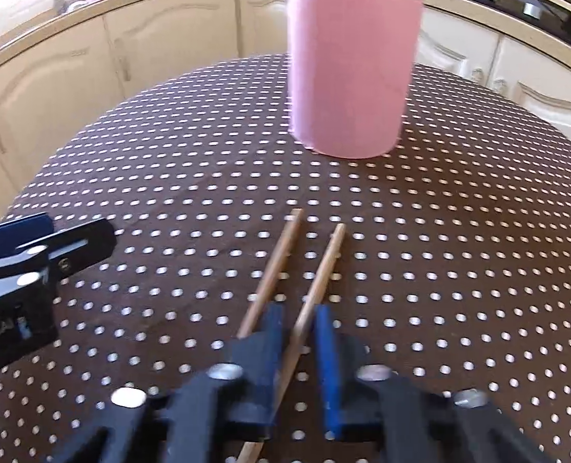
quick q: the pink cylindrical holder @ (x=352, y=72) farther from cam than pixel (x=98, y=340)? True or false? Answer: true
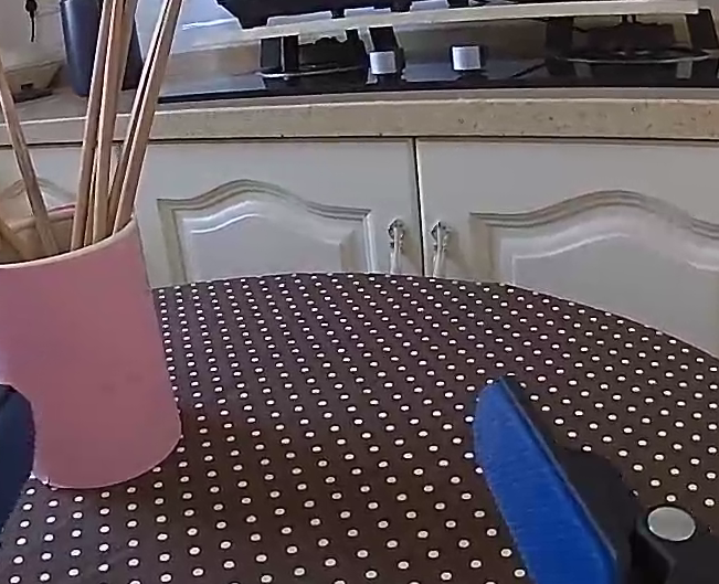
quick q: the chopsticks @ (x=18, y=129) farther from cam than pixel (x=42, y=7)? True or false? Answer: false
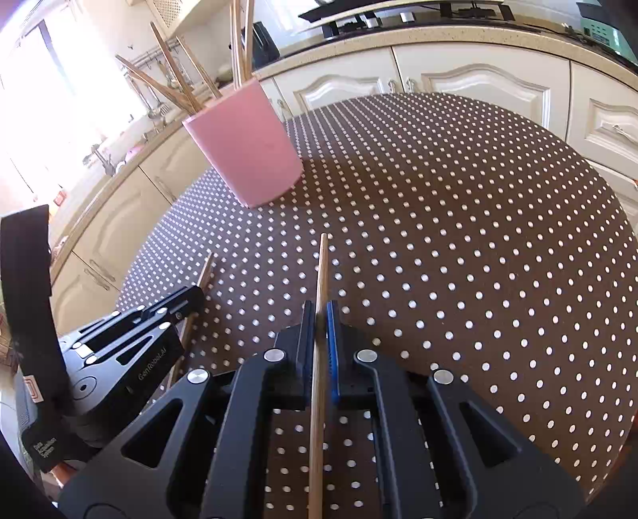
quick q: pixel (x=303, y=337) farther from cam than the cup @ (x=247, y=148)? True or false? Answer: false
